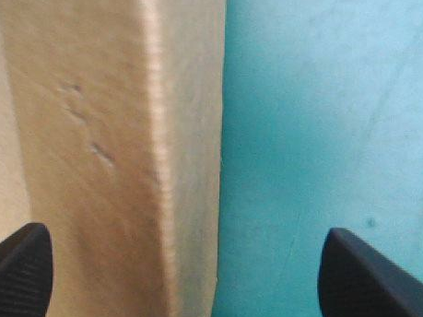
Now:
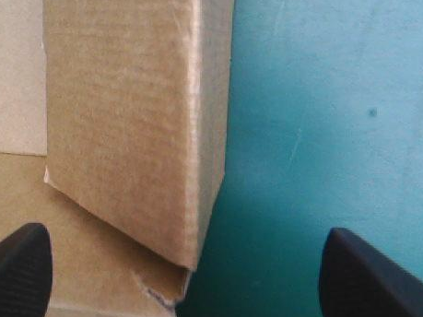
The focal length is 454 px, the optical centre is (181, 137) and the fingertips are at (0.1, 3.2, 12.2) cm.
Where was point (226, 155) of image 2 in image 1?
[218, 259]
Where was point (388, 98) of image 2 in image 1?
[387, 208]
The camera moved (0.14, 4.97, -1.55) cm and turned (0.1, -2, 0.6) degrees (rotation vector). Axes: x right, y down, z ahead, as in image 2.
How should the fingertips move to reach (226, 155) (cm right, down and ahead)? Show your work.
Same point in image 1: (218, 259)
Lens distortion: small
Without the rotation = (218, 259) rotated by (-0.1, 2, -0.6) degrees = (235, 260)
Parallax in y = 260 − 155 = 105 px
Pixels from centre = 260 − 137 = 123 px
Depth = (focal length × move down − pixels from centre × move ahead) / parallax = (454 × 4.97 − 123 × (-1.55)) / 105 = (2256.38 − (-190.65)) / 105 = 2447.03 / 105 = 23.3 cm
Right of the camera = (x − centre x) × depth / focal length = (226 − 181) × 23.3 / 454 = 2.3 cm
Down from the camera = (y − centre y) × depth / focal length = (155 − 137) × 23.3 / 454 = 0.9 cm
Offset = (right, down, depth) − fingertips = (2.3, 0.9, 23.3) − (0.1, 3.2, 12.2) = (2.2, -2.3, 11.1) cm
Between the fingers? no
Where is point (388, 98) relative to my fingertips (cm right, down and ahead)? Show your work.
Same point in image 1: (387, 208)
Lens distortion: small
Without the rotation = (387, 208) rotated by (-0.1, 2, -0.6) degrees = (407, 208)
Parallax in y = 208 − 98 = 110 px
Pixels from centre = 208 − 137 = 71 px
Depth = (focal length × move down − pixels from centre × move ahead) / parallax = (454 × 4.97 − 71 × (-1.55)) / 110 = (2256.38 − (-110.05)) / 110 = 2366.43 / 110 = 21.5 cm
Right of the camera = (x − centre x) × depth / focal length = (388 − 181) × 21.5 / 454 = 9.8 cm
Down from the camera = (y − centre y) × depth / focal length = (98 − 137) × 21.5 / 454 = -1.8 cm
Offset = (right, down, depth) − fingertips = (9.8, -1.8, 21.5) − (0.1, 3.2, 12.2) = (9.7, -5.0, 9.3) cm
Between the fingers? no
